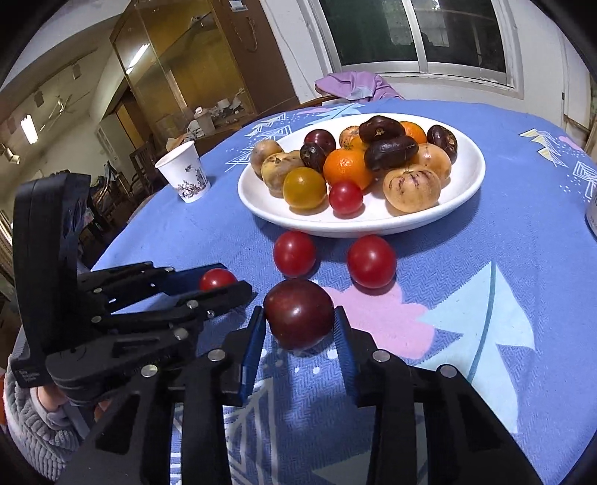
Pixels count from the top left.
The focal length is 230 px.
To place the paper cup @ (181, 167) at the red round fruit @ (345, 196), the robot would have to move it horizontally to the right in the image.
the paper cup is the destination; in depth from the camera, the red tomato @ (372, 258) goes farther
the red round fruit @ (345, 196) is the destination; in depth from the camera, the paper cup goes closer
The red tomato @ (372, 258) is placed, relative to the paper cup, to the right in this shot.
Pushing the white plate @ (378, 207) to the paper cup moves it, in depth from the camera, farther
Carrying the white plate @ (378, 207) to the paper cup means a horizontal move to the left in the frame.
